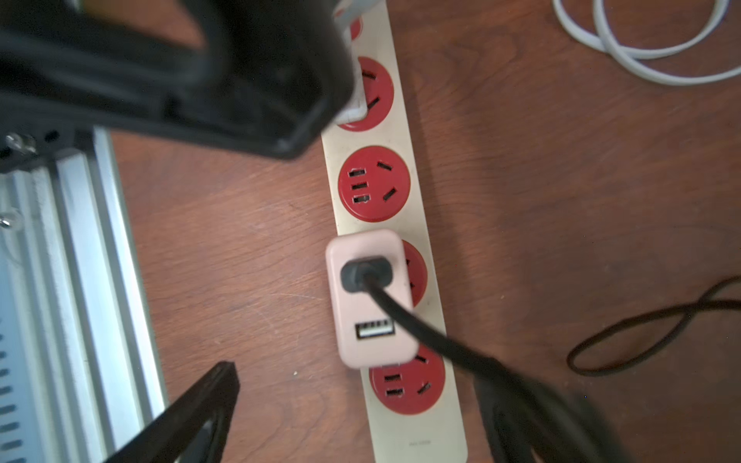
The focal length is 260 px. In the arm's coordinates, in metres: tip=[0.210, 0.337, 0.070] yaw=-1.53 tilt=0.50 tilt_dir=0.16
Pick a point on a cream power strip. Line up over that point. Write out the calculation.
Cream power strip: at (369, 155)
Spot straight below the gripper: (366, 320)
Offset right in the picture ≈ 0.002 m
Offset up in the picture ≈ 0.085 m
Picture right, in the arm's axes = (cos(yaw), sin(yaw)) = (cos(-1.53), sin(-1.53)) = (0.041, -0.999)
Picture up, in the arm's axes = (-sin(yaw), cos(yaw)) = (0.999, 0.041)
Move = offset right × picture right + offset up × picture up = 0.002 × (0.041, -0.999) + 0.085 × (0.999, 0.041) = (0.085, 0.001) m
New position = tip + move = (0.210, 0.337) + (0.085, 0.001) = (0.295, 0.338) m
Distance to move = √(0.085² + 0.001²) = 0.085 m
Lined up to begin with (within 0.02 m)? 0.085 ≥ 0.02, so no
